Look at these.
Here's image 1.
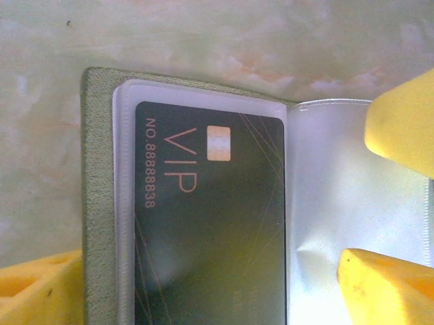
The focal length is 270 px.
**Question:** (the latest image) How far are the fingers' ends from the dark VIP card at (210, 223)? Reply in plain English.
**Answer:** Around 17 millimeters to the dark VIP card at (210, 223).

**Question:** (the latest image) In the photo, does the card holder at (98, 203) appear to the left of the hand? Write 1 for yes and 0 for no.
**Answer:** 1

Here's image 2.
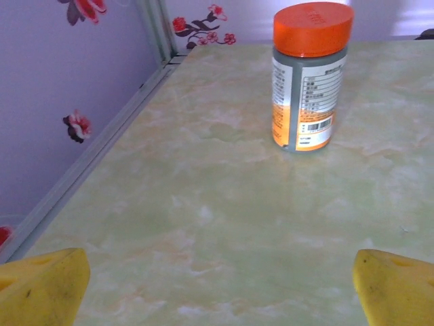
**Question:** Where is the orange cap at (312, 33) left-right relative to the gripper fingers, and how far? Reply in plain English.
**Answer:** 56 millimeters right, roughly.

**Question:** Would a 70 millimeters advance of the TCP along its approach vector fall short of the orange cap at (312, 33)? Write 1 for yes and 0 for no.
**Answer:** 1

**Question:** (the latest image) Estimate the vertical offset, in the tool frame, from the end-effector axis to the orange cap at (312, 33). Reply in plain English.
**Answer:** Estimate: 63 millimeters up.

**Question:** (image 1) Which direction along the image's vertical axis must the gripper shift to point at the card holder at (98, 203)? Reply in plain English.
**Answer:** The answer is up.

